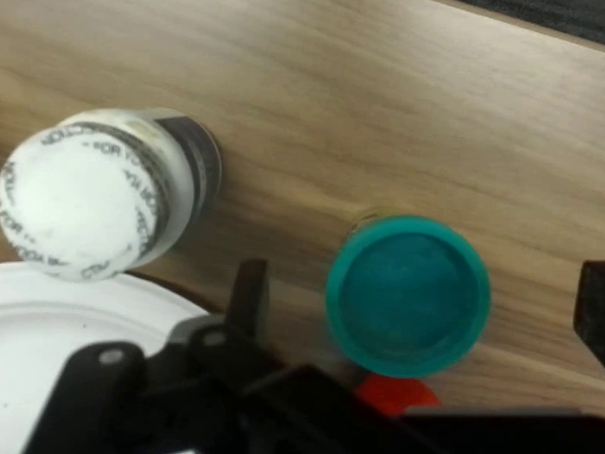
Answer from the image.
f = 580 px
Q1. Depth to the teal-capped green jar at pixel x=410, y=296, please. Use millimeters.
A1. 182 mm

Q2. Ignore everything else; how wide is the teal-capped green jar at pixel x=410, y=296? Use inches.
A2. 2 in

